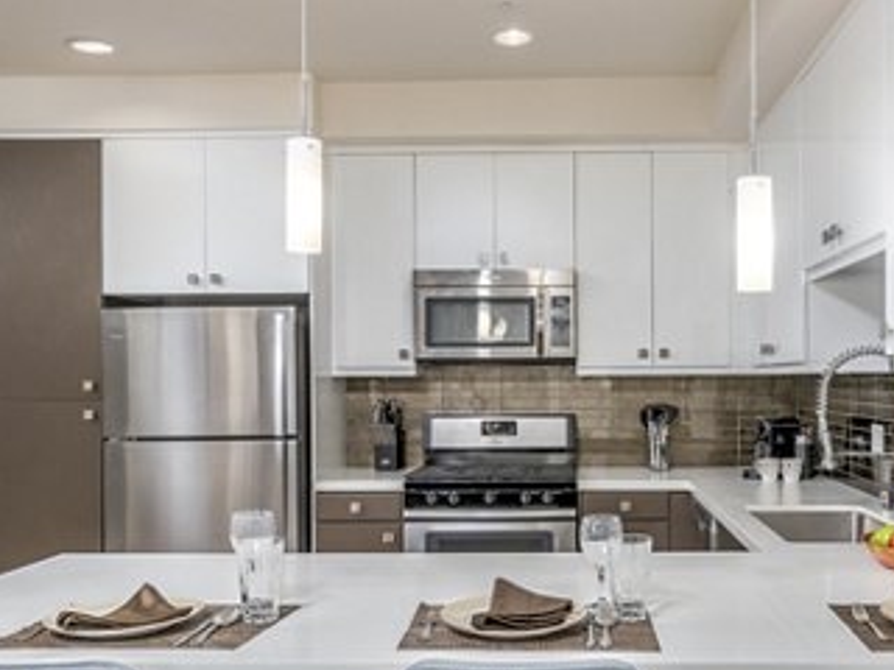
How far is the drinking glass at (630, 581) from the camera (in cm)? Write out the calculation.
Endpoints: (634, 532), (629, 620)
Actual size: about 15.9 cm
Size in the image = sqrt((634 - 629)^2 + (620 - 532)^2) = 88 px
Focal length: about 1000 px
Distance = focal length * actual size / size in the image = 1000 * 15.9 / 88 = 180.7 cm
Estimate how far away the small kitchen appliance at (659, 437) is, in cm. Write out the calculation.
Endpoints: (659, 402), (659, 472)
Actual size: about 31.1 cm
Size in the image = 472 - 402 = 70 px
Distance = focal length * actual size / size in the image = 1000 * 31.1 / 70 = 444.3 cm
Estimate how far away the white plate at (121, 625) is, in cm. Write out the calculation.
Endpoints: (41, 623), (201, 615)
Actual size: about 26.9 cm
Size in the image = sqrt((201 - 41)^2 + (623 - 615)^2) = 160 px
Distance = focal length * actual size / size in the image = 1000 * 26.9 / 160 = 168.1 cm
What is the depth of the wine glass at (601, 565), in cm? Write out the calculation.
Endpoints: (603, 514), (594, 603)
Actual size: about 16.3 cm
Size in the image = sqrt((603 - 594)^2 + (603 - 514)^2) = 89 px
Distance = focal length * actual size / size in the image = 1000 * 16.3 / 89 = 183.1 cm
